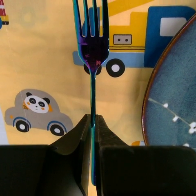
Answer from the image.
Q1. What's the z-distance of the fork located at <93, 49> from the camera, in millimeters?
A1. 122 millimeters.

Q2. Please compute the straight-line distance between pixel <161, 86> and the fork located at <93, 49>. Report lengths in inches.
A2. 2.5 inches.

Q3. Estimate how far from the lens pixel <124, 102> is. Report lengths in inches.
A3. 6.6 inches.

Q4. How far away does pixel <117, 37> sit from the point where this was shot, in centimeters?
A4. 14.4 centimeters.

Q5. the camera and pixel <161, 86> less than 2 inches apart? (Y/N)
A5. N.

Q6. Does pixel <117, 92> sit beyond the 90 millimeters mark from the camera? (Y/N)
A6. Y.

